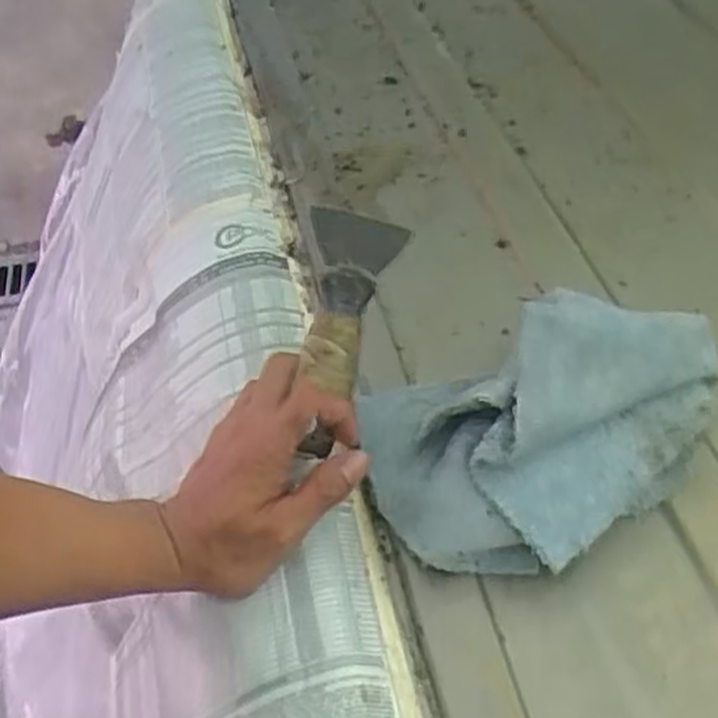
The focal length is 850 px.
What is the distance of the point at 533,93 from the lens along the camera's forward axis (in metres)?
0.80

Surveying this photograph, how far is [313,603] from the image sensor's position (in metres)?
0.46

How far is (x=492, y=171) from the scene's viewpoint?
701 mm

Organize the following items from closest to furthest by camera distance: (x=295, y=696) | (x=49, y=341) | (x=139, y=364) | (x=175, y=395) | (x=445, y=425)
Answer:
(x=295, y=696) → (x=445, y=425) → (x=175, y=395) → (x=139, y=364) → (x=49, y=341)

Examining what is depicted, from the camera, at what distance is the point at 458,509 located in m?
0.46

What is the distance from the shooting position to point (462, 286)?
0.62m

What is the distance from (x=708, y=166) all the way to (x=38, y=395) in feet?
2.97

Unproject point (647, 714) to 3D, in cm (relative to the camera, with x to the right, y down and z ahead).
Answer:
(13.7, 16.8, 41.4)

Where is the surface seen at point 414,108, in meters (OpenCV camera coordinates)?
(0.051, -0.233, 0.781)

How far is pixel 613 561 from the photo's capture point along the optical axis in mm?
469

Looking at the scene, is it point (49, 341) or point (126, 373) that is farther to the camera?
point (49, 341)

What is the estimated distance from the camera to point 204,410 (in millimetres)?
570

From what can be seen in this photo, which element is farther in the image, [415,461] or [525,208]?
[525,208]

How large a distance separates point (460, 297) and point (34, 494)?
315 mm

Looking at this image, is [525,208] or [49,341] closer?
[525,208]

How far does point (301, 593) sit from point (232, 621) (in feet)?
0.15

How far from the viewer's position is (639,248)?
2.124ft

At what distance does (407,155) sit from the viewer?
73.0cm

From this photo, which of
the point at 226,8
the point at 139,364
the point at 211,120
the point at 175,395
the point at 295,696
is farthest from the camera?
the point at 226,8

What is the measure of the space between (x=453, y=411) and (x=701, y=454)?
0.14 metres

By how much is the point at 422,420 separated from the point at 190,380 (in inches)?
7.08

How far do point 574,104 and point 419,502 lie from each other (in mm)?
492

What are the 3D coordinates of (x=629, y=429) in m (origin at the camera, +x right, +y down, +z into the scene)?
(0.147, 0.038, 0.469)
